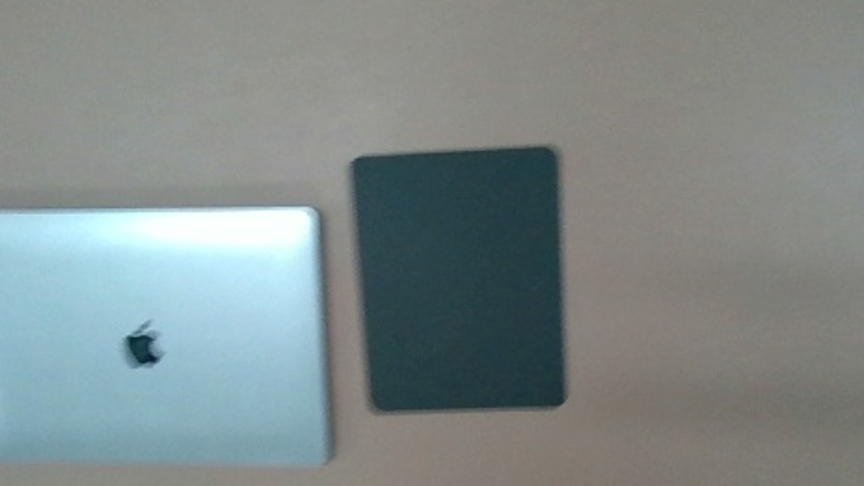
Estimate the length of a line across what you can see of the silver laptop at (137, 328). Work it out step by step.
Actual size ≈ 21.4 cm
Edge pixels: (136, 211), (139, 462)
Size in pixels = √((139 - 136)² + (462 - 211)²) = 251 px
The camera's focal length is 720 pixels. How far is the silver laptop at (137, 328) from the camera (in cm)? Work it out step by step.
Distance from the camera = focal length · actual size / size in pixels = 720 · 21.4 / 251 = 61.4 cm
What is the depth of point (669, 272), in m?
0.570
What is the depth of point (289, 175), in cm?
56.7
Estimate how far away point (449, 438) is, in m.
0.606
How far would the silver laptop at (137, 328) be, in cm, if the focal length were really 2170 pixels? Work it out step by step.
Distance from the camera = focal length · actual size / size in pixels = 2170 · 21.4 / 251 = 185.0 cm
